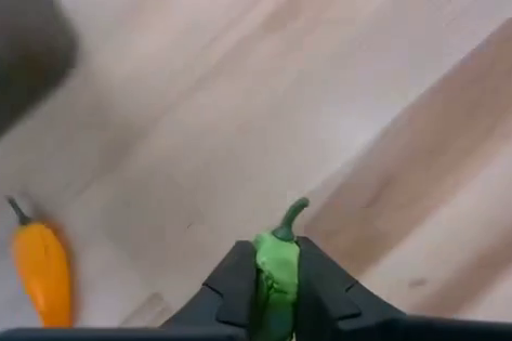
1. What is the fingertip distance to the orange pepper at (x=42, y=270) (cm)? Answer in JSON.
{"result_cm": 9.4}
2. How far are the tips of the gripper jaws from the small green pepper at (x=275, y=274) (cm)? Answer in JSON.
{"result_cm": 2.5}
